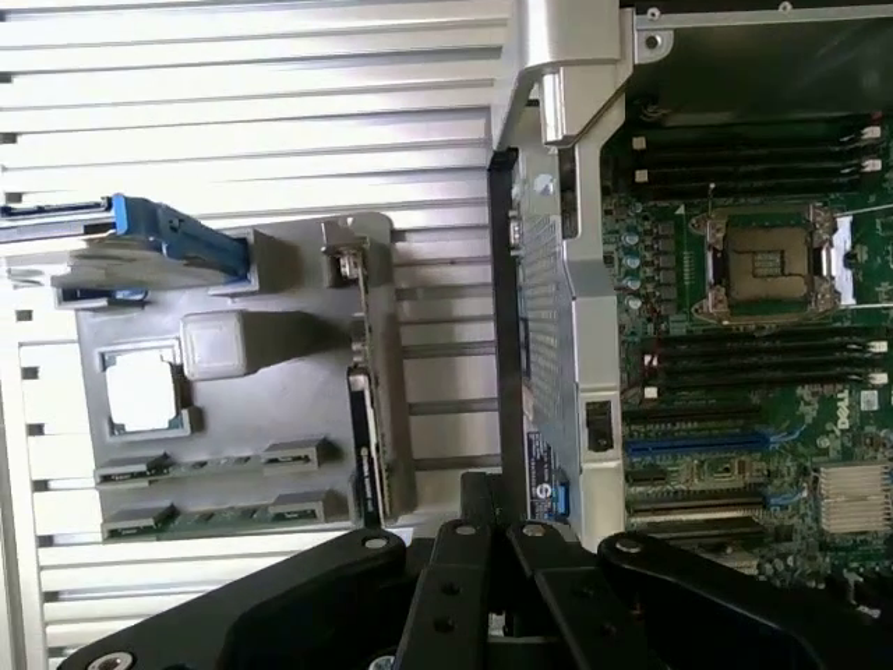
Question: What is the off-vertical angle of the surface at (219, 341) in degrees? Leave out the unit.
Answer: 88

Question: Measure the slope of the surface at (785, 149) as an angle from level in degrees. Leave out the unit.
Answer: 1

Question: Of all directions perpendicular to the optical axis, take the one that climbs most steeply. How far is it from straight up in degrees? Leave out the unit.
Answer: 89

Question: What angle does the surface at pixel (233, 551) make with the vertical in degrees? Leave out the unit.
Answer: 90

